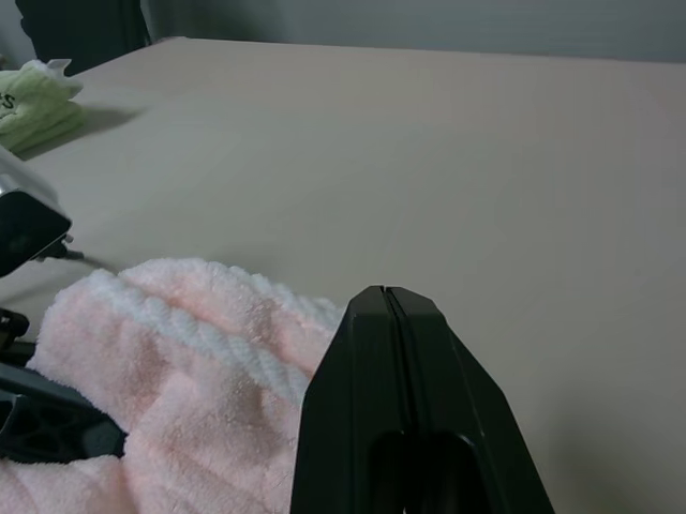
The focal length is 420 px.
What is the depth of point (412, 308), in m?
0.078
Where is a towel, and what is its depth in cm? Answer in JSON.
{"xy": [36, 109], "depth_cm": 41.0}
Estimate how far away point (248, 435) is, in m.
0.102
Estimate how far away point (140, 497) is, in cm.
10.1
